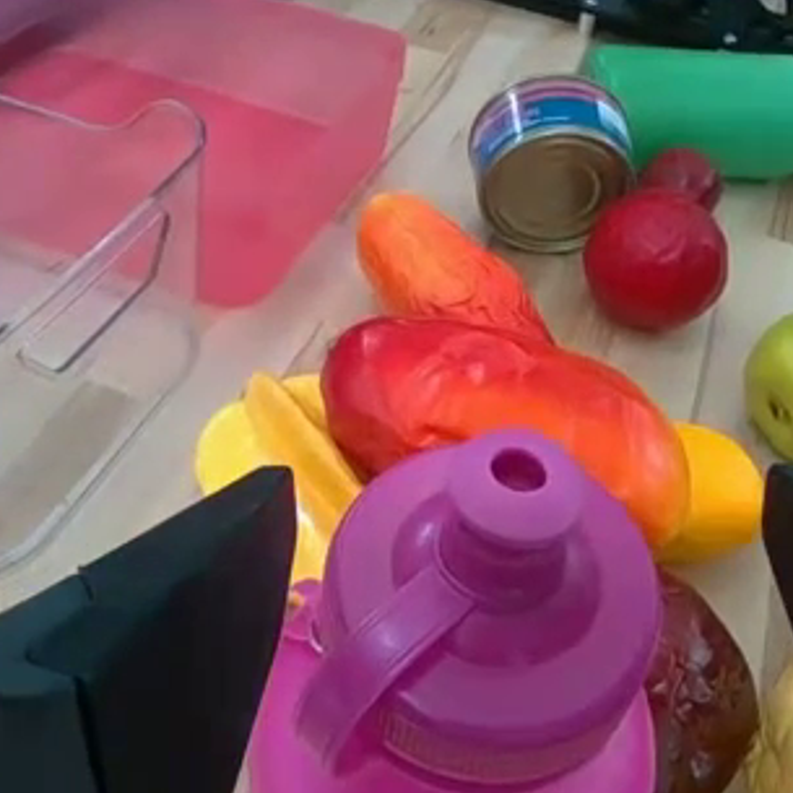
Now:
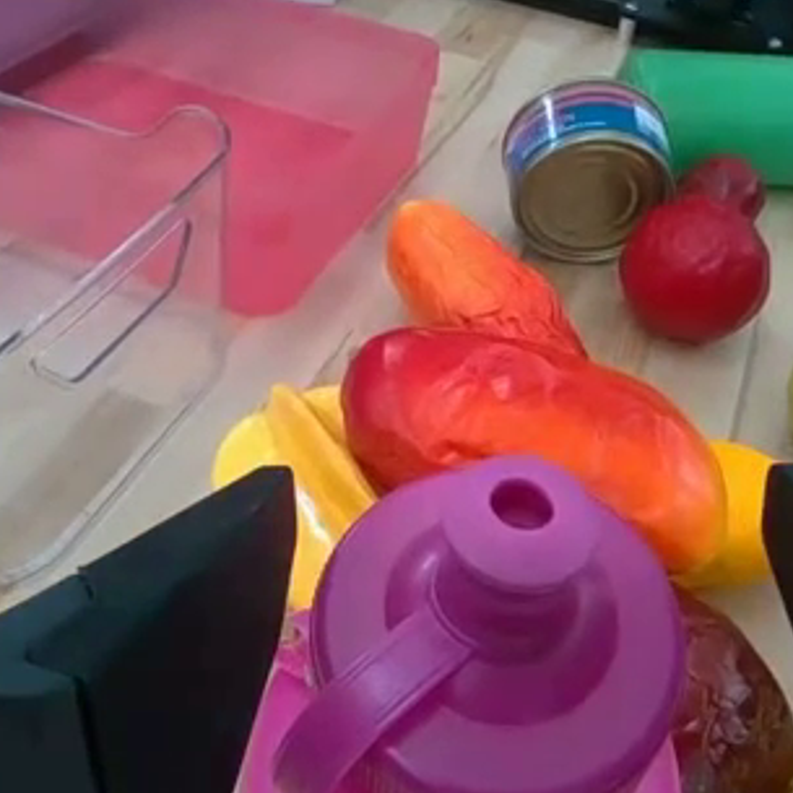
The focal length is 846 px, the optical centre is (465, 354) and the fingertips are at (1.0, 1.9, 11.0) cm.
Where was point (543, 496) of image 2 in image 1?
[538, 463]
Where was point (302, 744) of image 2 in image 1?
[322, 692]
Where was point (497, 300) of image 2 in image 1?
[468, 289]
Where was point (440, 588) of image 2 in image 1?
[444, 547]
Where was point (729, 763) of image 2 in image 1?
[694, 720]
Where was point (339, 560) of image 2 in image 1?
[347, 528]
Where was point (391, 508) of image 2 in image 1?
[392, 480]
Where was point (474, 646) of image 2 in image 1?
[475, 598]
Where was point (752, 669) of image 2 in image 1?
[715, 634]
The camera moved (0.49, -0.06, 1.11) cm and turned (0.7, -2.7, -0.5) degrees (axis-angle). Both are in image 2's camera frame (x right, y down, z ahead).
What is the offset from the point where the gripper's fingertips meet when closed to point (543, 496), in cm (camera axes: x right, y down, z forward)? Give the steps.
Same point in image 1: (538, 463)
Lens distortion: small
Corrected for the turn = (538, 463) rotated by (-0.7, 2.7, 0.5) degrees = (578, 475)
Parallax in x = 578 - 543 = 35 px
Pixels from centre = 578 - 465 = 113 px
Depth = (focal length * move right - pixels from centre * move ahead) / parallax = (846 * 0.49 - 113 * 1.11) / 35 = (414.54 - 125.43) / 35 = 289.11 / 35 = 8.3 cm
Right of the camera = (x - centre x) * depth / focal length = (543 - 465) * 8.3 / 846 = 0.8 cm
Down from the camera = (y - centre y) * depth / focal length = (496 - 354) * 8.3 / 846 = 1.4 cm
Offset = (right, down, depth) - fingertips = (0.8, 1.4, 8.3) - (1.0, 1.9, 11.0) = (-0.2, -0.5, -2.7) cm
Between the fingers? maybe
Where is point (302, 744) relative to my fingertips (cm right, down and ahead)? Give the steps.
Same point in image 1: (322, 692)
Lens distortion: small
Corrected for the turn = (322, 692) rotated by (-0.7, 2.7, 0.5) degrees = (359, 701)
Parallax in x = 359 - 302 = 57 px
Pixels from centre = 359 - 465 = -106 px
Depth = (focal length * move right - pixels from centre * move ahead) / parallax = (846 * 0.49 - (-106) * 1.11) / 57 = (414.54 - (-117.66)) / 57 = 532.2 / 57 = 9.3 cm
Right of the camera = (x - centre x) * depth / focal length = (302 - 465) * 9.3 / 846 = -1.8 cm
Down from the camera = (y - centre y) * depth / focal length = (744 - 354) * 9.3 / 846 = 4.3 cm
Offset = (right, down, depth) - fingertips = (-1.8, 4.3, 9.3) - (1.0, 1.9, 11.0) = (-2.8, 2.4, -1.7) cm
Between the fingers? maybe
